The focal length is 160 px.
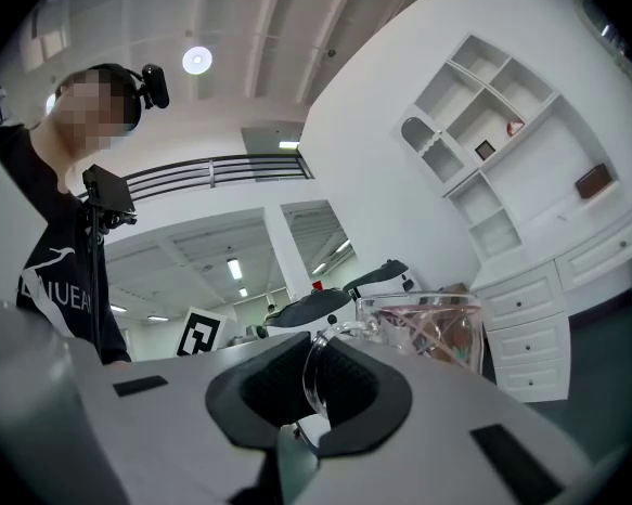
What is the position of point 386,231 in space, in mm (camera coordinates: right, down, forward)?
(768, -231, 1707)

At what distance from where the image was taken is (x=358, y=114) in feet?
4.97

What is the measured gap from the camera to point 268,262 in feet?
13.62

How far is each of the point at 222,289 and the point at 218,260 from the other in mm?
1924

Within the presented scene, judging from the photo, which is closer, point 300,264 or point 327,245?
point 300,264

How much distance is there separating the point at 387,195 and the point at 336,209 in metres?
0.92

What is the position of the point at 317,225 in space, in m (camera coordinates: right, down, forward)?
(0.025, -0.588, 3.601)

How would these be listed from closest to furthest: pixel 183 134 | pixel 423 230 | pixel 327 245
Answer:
pixel 423 230, pixel 183 134, pixel 327 245

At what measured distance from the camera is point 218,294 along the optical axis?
15.682 ft

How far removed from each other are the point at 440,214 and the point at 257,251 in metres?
3.29

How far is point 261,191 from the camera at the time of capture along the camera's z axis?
2.12m

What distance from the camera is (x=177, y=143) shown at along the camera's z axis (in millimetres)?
2387

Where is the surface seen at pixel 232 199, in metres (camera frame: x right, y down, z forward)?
(-1.073, -0.681, 1.928)

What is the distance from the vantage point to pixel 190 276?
314.8cm

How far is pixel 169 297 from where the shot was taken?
3.48 meters

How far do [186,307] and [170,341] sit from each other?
1.71 meters

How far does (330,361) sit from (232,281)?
4.94 metres

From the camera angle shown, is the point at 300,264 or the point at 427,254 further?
the point at 300,264

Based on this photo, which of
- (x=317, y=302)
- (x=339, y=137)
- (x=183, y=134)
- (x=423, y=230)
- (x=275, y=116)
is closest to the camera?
(x=317, y=302)

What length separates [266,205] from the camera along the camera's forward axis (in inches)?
81.04

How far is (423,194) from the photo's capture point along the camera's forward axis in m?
1.24

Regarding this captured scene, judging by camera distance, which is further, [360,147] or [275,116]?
[275,116]

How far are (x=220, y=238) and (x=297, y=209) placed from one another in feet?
4.80
